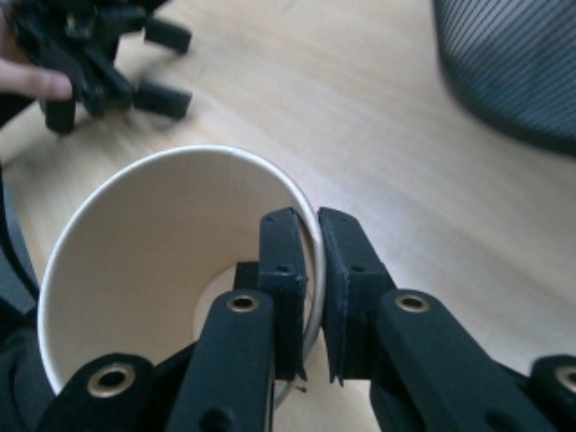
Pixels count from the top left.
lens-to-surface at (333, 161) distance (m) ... 0.239
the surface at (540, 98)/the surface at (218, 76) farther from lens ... surface at (218, 76)
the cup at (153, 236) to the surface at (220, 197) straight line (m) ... 0.033
